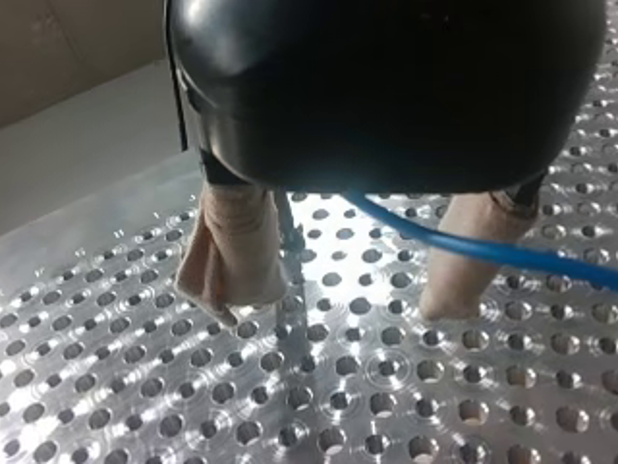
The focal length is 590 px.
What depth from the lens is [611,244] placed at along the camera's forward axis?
0.219 metres

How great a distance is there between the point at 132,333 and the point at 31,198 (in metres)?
1.691

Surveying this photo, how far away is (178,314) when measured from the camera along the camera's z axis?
0.240 metres

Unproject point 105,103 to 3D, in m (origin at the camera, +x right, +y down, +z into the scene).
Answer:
(-0.745, -0.469, 2.190)

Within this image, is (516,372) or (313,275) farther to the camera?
(313,275)

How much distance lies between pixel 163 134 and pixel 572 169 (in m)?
1.766

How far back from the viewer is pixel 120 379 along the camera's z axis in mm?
219

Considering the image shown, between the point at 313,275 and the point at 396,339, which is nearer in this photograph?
the point at 396,339

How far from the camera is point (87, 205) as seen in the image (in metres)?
0.319

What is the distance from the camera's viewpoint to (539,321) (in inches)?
7.83

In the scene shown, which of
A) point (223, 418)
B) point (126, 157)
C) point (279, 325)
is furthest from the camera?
point (126, 157)

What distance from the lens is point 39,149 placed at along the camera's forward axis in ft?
6.544

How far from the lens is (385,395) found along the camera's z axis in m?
0.190

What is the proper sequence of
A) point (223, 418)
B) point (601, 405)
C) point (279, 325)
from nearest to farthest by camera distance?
point (601, 405), point (223, 418), point (279, 325)

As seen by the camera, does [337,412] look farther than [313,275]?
No

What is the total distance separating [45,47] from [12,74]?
0.503 feet

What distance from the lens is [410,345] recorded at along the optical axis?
20.3 centimetres

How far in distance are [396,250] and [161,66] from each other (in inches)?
91.18

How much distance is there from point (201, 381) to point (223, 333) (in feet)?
0.073

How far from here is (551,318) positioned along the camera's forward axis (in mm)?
199

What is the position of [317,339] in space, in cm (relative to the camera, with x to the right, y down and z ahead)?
(0.3, 3.9, 21.4)

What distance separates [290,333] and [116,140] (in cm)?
185.6

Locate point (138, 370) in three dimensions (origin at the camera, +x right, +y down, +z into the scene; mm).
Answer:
(-64, 52, 221)
